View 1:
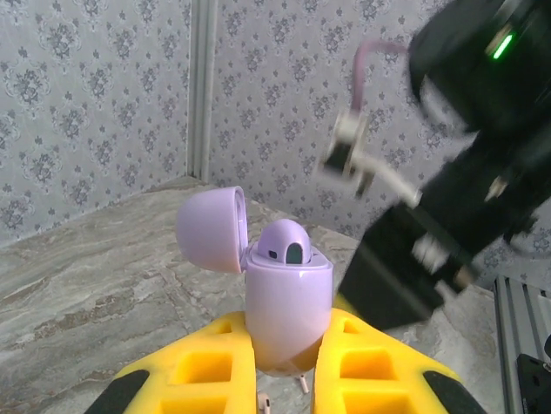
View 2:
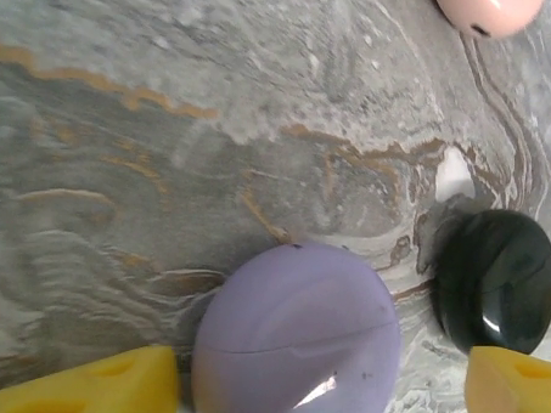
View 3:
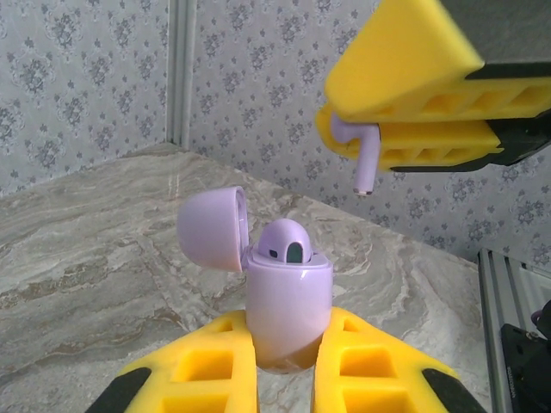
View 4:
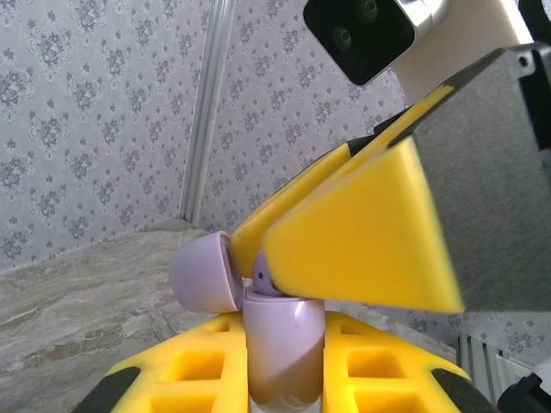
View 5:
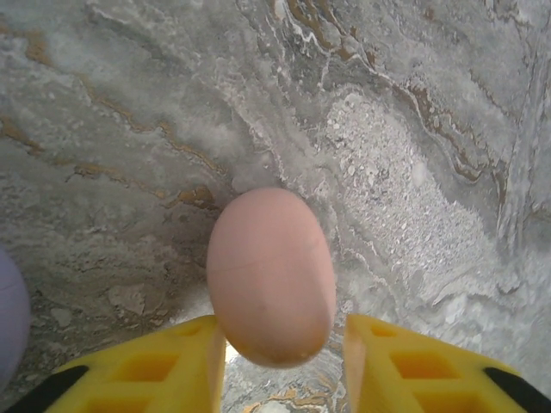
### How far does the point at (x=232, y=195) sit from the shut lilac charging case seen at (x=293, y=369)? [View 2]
I get 4.0 cm.

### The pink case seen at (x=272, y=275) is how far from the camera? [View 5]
Around 7.3 cm.

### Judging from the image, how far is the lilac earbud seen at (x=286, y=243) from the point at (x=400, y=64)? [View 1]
roughly 62.1 cm

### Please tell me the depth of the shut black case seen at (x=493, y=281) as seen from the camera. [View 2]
13.7 cm from the camera.

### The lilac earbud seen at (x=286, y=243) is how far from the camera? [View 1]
Estimated at 7.5 cm.

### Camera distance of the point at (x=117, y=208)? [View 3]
The depth is 53.4 cm.

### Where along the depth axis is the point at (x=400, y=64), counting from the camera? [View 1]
Roughly 59.6 cm.

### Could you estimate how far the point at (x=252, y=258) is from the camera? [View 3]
It's roughly 7.5 cm from the lens.

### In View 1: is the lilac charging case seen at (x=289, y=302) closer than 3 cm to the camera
No

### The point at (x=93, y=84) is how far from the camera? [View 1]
Close to 58.6 cm.

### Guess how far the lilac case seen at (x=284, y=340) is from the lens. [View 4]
About 7.0 cm from the camera.

